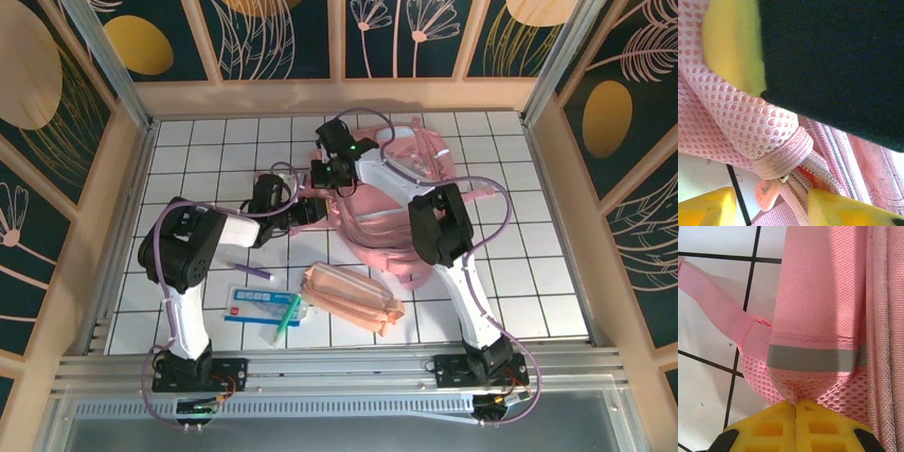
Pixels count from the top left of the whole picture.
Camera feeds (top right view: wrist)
Query: alignment move for the zip seen at (807, 171)?
Result: 1.6 cm to the right and 1.4 cm up in the end effector's frame.
Query: what depth is the zip seen at (807, 171) at
Result: 9.0 cm or so.
